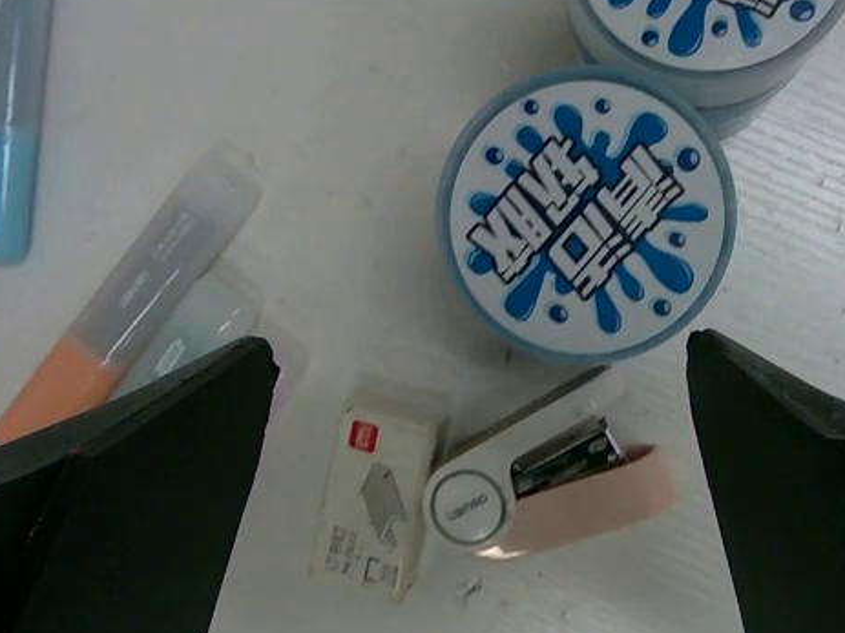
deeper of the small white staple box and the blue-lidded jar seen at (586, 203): small white staple box
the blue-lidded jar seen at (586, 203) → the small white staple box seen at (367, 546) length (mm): 130
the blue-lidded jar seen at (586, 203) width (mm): 64
